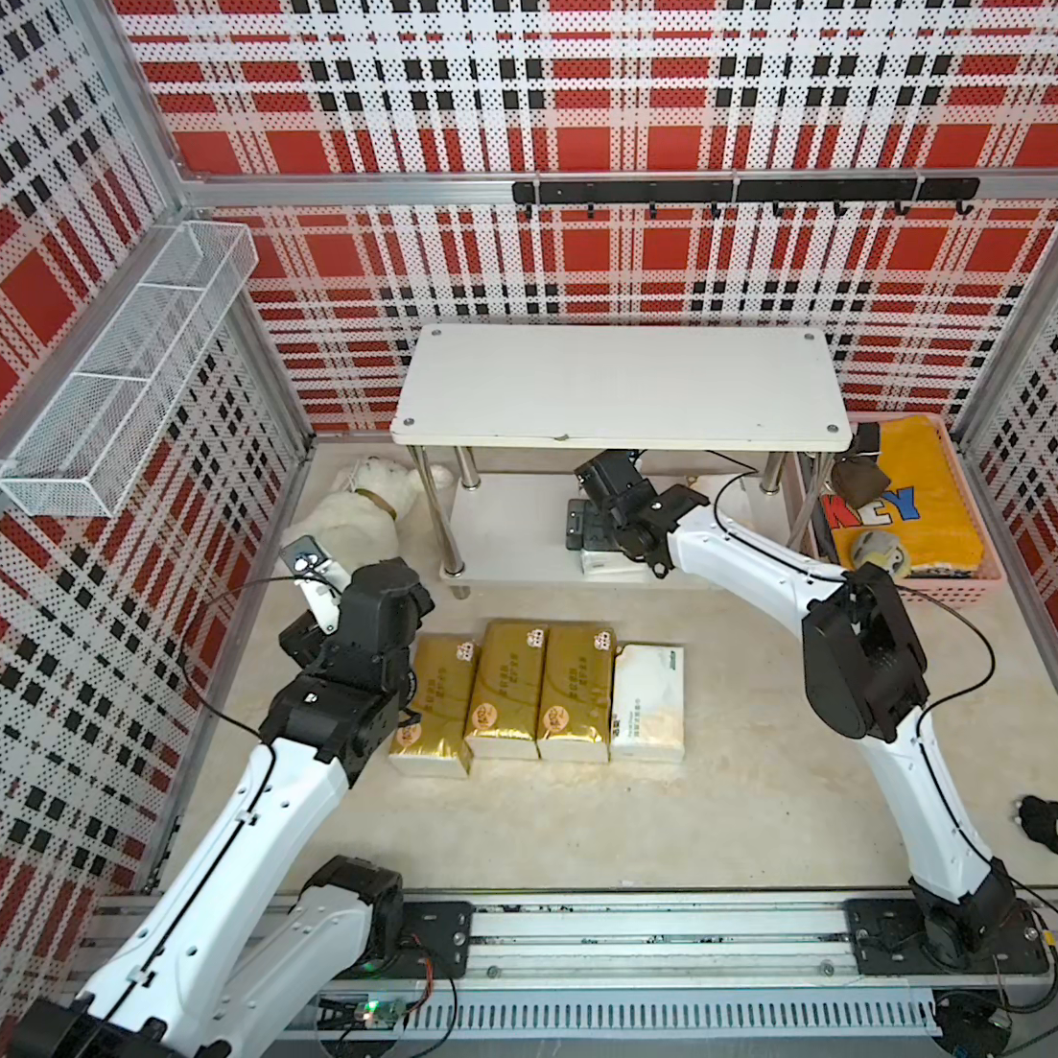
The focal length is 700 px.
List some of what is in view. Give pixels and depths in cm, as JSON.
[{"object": "white plush toy", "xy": [358, 526], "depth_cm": 99.4}, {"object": "aluminium base rail", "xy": [758, 975], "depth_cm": 73.8}, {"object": "white wire mesh basket", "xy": [84, 454], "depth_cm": 69.8}, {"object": "green circuit board", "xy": [347, 1012], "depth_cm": 71.0}, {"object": "pink plastic basket", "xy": [904, 498], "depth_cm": 105.0}, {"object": "brown plush toy in basket", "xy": [857, 478], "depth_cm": 104.7}]
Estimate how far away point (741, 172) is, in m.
0.914
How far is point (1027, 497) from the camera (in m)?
1.114
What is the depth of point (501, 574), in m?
0.962
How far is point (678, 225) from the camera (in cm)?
98.3
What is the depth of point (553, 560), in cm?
98.5
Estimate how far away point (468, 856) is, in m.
0.813
